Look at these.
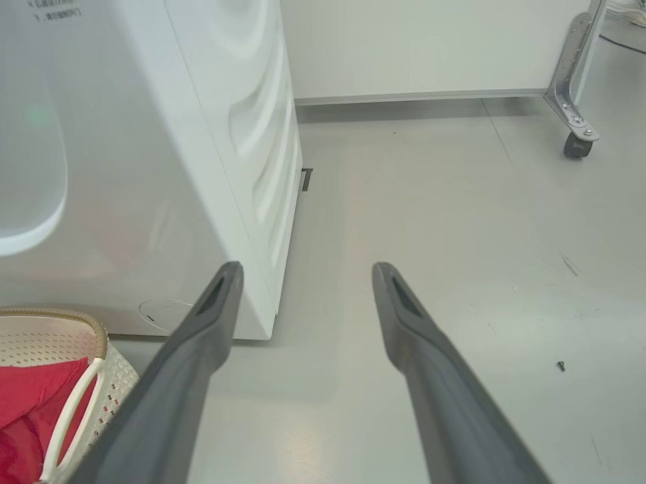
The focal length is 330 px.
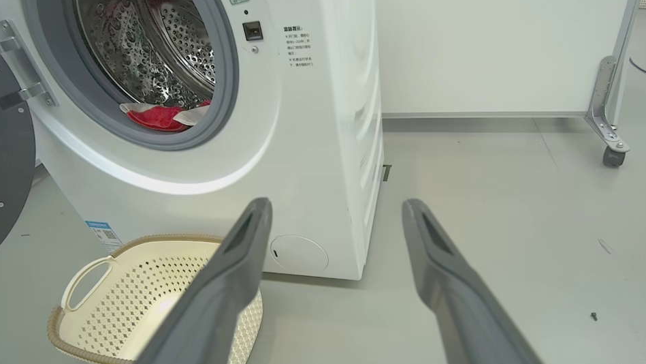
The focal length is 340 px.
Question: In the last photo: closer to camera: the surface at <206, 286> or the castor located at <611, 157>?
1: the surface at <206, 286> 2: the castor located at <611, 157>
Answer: 1

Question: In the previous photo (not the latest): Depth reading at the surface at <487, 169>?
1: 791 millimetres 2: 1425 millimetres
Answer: 1

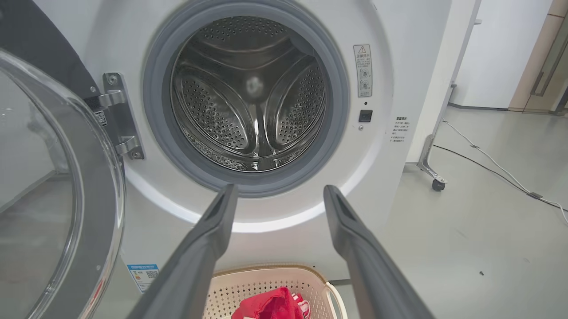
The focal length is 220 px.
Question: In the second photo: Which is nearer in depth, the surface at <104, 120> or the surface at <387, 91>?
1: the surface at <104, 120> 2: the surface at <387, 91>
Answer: 1

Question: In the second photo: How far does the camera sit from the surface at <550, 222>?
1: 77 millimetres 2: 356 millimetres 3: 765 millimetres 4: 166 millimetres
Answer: 3

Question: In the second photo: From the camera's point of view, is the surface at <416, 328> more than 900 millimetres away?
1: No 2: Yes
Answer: 1

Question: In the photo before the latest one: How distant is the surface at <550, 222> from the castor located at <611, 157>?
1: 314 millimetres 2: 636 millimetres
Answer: 1

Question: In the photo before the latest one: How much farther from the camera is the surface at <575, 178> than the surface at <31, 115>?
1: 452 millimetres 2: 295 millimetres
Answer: 2

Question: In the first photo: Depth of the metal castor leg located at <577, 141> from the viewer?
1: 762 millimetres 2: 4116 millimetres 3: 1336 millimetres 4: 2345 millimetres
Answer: 1

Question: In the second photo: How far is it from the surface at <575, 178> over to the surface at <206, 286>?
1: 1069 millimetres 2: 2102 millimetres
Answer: 1

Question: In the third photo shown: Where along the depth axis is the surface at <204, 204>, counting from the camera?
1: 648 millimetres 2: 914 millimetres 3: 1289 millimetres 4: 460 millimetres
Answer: 4

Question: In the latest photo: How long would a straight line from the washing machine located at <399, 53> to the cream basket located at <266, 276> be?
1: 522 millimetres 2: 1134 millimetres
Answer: 1

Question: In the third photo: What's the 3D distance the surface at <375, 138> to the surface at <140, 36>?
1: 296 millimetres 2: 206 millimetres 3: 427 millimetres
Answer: 3

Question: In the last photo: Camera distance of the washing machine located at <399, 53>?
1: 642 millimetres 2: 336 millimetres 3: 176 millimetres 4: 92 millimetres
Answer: 2

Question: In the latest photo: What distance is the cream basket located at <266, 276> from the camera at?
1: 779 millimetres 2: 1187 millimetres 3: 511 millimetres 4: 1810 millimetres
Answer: 3

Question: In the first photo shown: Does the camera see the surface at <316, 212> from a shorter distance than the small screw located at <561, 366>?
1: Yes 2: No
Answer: 2

